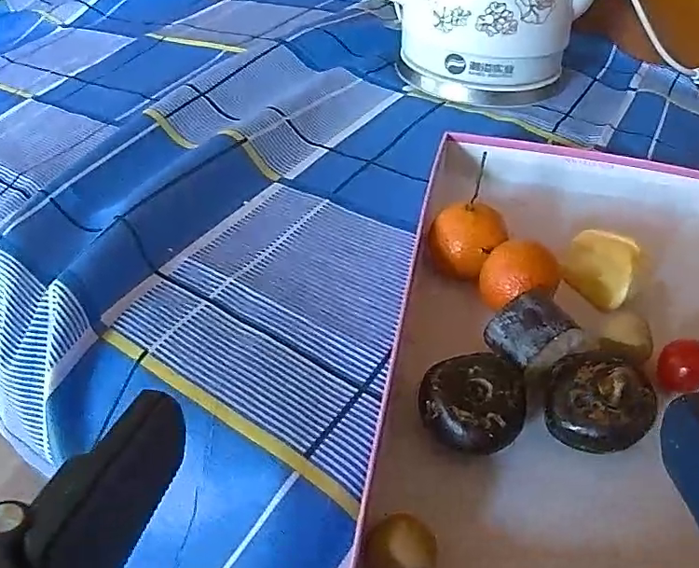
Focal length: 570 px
the checked worktop at pixel (147, 155) or pixel (203, 66) nearer camera: The checked worktop at pixel (147, 155).
3D distance between pixel (18, 511) and the checked worktop at pixel (147, 155): 0.348 m.
farther one between pixel (18, 511) and pixel (63, 123): Pixel (63, 123).
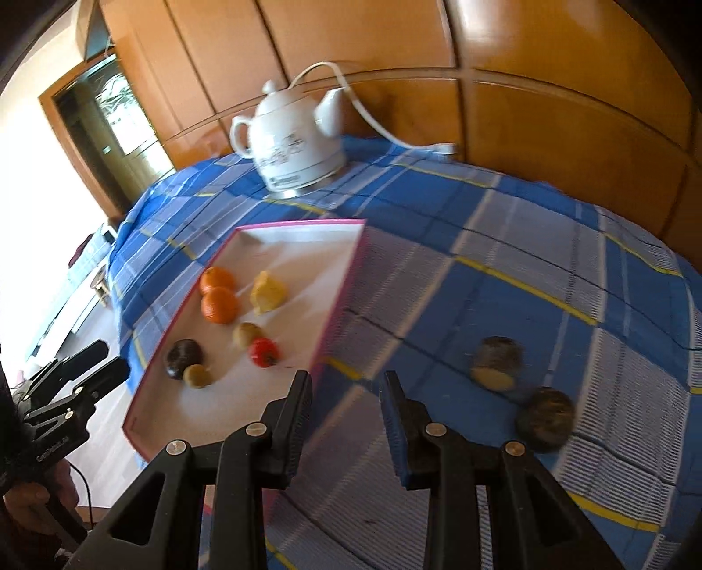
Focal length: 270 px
the pink-rimmed box at pixel (338, 302) or the white ceramic kettle at pixel (291, 140) nearer camera: The pink-rimmed box.
3D distance between the white ceramic kettle at pixel (291, 140) and the pink-rimmed box at pixel (338, 302): 0.276 m.
farther one between pixel (365, 500) and pixel (352, 183): Pixel (352, 183).
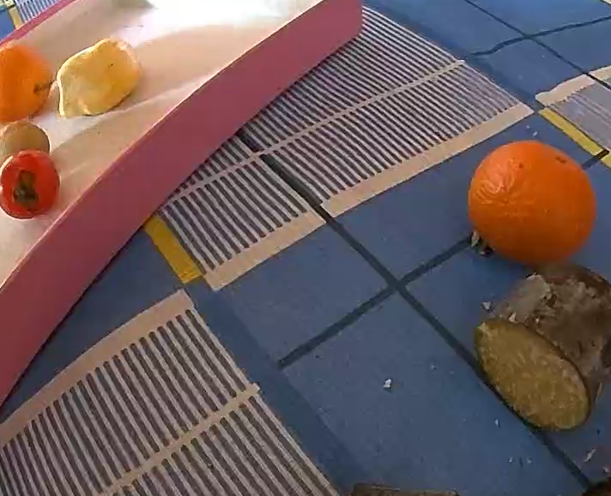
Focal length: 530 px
pixel (148, 460) or pixel (16, 229) nearer camera: Pixel (148, 460).
3D distance between pixel (148, 460) and pixel (52, 322): 0.057 m.
farther one between pixel (52, 322) and pixel (206, 194): Pixel (206, 194).
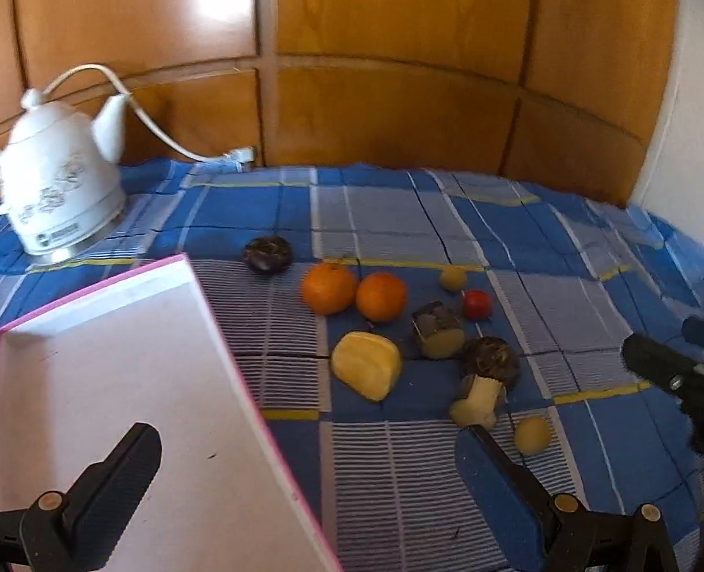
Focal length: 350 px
pixel (419, 333) or pixel (545, 317) nearer camera: Pixel (419, 333).
3D distance between the white ceramic kettle at pixel (51, 186) and the red fruit at pixel (475, 304): 0.423 m.
farther one between pixel (324, 331) and the yellow chunk at pixel (365, 365): Pixel (324, 331).
